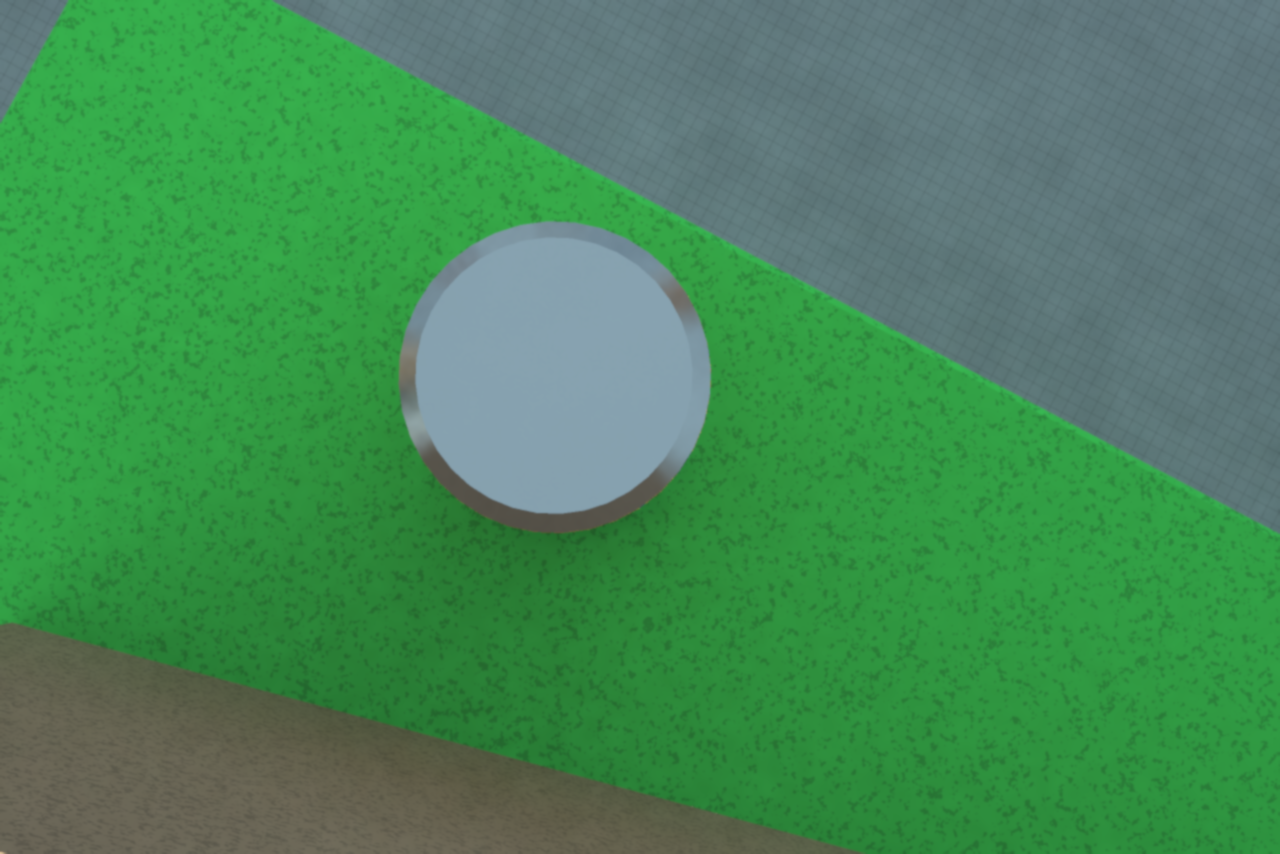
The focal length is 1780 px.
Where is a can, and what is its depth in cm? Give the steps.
Pixel: (554, 377)
Edges: (399, 377), (710, 377)
Apparent size = 710 - 399 = 311 px
Actual size: about 6.5 cm
Depth = focal length * actual size / apparent size = 1780 * 6.5 / 311 = 37.2 cm
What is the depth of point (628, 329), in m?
0.373
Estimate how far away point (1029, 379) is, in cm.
114.7
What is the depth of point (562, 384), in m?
0.372
